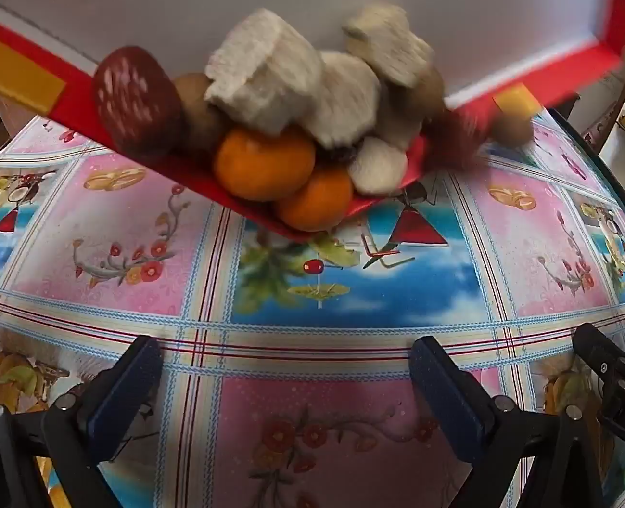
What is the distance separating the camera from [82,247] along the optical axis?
0.425ft

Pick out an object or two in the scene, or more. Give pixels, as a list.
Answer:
- tilted red box (192, 180)

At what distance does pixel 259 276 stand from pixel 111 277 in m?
0.075

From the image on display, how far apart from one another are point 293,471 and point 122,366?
6.9cm

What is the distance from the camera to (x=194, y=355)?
105 mm

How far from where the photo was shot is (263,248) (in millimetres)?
139

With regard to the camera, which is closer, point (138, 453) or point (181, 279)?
point (138, 453)

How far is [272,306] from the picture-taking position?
121 mm

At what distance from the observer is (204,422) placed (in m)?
0.090

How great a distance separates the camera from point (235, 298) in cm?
12.2

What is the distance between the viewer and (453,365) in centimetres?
8.7

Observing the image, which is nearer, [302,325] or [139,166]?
[302,325]

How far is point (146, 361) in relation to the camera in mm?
89

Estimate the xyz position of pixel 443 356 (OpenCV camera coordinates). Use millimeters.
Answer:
(47, 36, 93)

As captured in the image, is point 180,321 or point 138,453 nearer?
point 138,453

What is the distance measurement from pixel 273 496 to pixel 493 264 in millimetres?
154

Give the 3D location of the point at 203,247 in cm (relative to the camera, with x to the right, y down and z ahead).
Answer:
(-5.2, -0.3, 13.6)

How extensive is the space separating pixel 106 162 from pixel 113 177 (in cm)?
2.6
